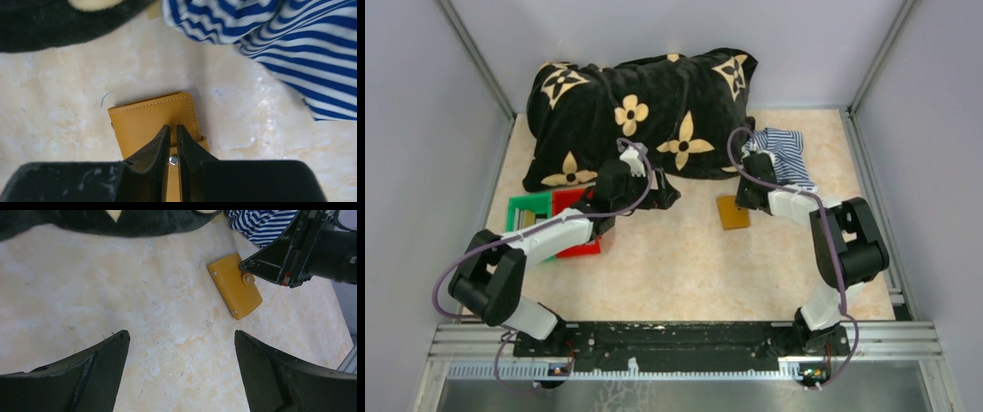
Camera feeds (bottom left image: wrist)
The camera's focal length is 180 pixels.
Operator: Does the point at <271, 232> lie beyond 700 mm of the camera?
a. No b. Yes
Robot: a. No
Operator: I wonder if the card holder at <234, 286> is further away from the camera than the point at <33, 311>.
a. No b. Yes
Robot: b. Yes
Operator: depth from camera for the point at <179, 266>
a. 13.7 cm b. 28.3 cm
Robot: b. 28.3 cm
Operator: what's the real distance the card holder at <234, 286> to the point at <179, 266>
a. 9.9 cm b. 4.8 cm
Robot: a. 9.9 cm
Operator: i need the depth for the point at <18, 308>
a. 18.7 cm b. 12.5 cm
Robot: a. 18.7 cm
